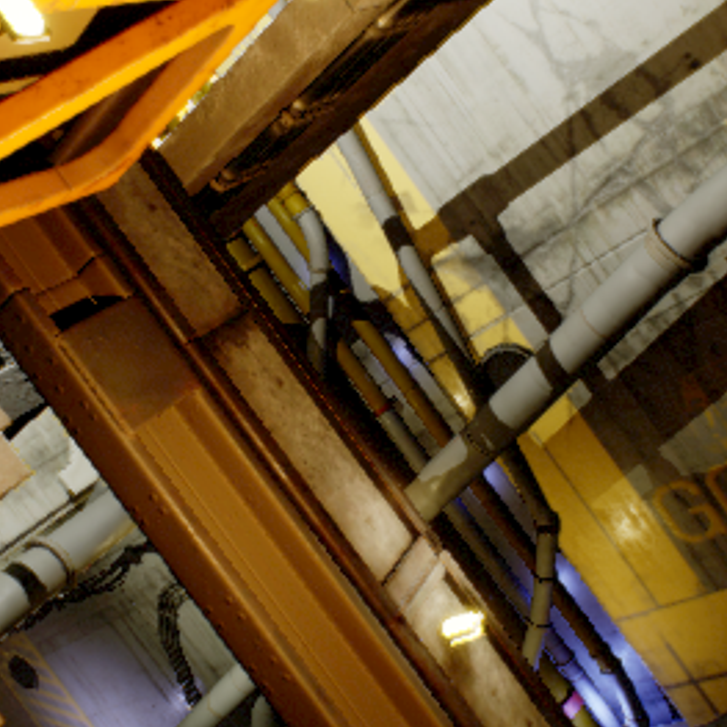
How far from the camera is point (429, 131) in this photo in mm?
9793

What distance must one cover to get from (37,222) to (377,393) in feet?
27.3

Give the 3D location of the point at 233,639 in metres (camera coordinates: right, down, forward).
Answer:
(-0.51, 1.07, 3.48)

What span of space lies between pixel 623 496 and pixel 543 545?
114 centimetres

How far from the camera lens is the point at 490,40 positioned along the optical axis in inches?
357

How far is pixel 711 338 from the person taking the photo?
9.30 metres

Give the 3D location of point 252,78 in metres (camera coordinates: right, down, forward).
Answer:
(-0.49, -1.27, 3.86)

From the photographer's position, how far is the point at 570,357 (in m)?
8.78

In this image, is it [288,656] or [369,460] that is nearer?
[288,656]

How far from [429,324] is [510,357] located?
3.51 ft

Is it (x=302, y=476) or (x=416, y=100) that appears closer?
(x=302, y=476)

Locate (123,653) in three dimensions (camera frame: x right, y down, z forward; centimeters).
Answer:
(-464, 557, 1715)

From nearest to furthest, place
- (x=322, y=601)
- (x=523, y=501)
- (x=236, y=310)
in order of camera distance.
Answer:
(x=322, y=601), (x=236, y=310), (x=523, y=501)

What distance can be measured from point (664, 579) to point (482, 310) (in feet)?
12.8

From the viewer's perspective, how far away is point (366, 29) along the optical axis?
12.7ft

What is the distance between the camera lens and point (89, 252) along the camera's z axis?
3.59 meters

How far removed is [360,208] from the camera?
34.8 ft

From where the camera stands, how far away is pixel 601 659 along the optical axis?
1178 centimetres

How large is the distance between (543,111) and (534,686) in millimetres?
6441

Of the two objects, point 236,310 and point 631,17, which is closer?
point 236,310

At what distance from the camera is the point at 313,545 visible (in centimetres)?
373

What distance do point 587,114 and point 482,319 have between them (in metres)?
2.66

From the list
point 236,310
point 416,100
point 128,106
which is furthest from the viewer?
point 416,100
